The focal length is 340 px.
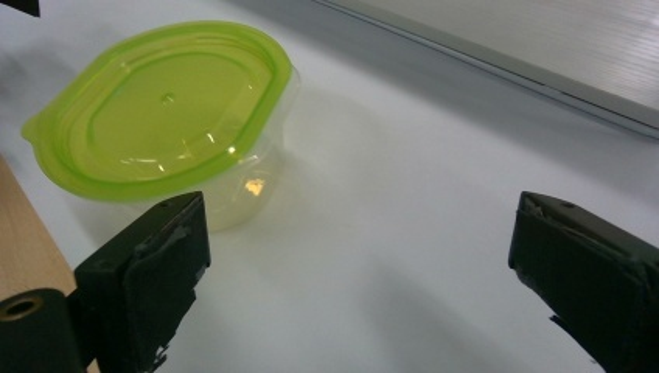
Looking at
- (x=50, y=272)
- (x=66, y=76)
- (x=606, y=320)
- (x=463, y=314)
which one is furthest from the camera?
(x=66, y=76)

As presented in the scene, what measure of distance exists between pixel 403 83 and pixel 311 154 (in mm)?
79

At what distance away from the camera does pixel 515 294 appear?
0.468 ft

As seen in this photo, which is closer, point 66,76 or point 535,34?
point 535,34

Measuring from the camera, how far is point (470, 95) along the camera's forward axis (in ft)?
0.674

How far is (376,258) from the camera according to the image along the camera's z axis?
15.9 cm

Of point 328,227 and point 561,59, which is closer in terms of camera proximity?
point 328,227

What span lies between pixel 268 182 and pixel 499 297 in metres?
0.127

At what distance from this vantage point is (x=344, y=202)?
6.97 inches

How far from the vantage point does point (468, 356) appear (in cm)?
13.3

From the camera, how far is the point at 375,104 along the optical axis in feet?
0.693

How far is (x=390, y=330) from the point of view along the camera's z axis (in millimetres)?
142

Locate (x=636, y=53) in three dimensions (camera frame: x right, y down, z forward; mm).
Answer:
(172, -74, 188)

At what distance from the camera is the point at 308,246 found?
16.7 cm

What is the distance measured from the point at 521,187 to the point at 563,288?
4.17 inches

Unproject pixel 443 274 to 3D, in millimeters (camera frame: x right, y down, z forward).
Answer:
(52, 40, 151)

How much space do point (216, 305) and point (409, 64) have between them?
0.616 ft

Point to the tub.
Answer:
(167,117)
